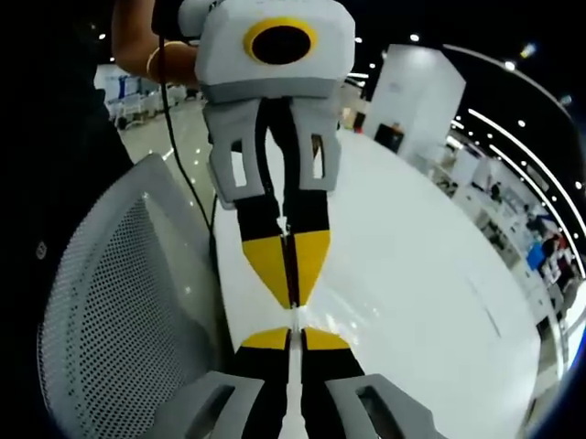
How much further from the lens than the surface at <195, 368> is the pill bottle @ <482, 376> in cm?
No pill bottle in view.
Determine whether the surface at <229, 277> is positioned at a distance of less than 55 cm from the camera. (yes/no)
Yes.
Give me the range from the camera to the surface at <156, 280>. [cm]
Roughly 18 cm.
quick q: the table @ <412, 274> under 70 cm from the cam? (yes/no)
Yes.
